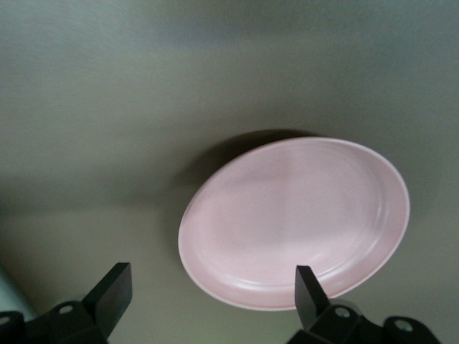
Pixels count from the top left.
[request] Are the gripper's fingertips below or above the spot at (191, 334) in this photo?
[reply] above
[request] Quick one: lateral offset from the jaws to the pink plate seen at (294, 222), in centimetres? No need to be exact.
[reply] right: 7
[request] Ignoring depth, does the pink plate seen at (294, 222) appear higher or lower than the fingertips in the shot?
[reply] higher
